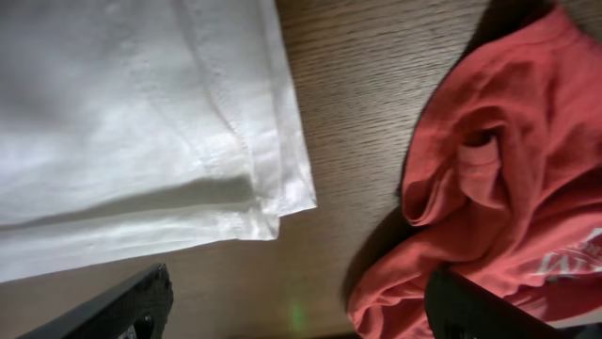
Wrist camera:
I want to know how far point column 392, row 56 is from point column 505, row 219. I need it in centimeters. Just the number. 9.2
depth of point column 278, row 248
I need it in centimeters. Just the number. 19.3
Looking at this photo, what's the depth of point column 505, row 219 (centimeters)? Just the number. 14.0
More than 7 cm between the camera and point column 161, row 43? yes
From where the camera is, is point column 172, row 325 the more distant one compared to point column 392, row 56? yes
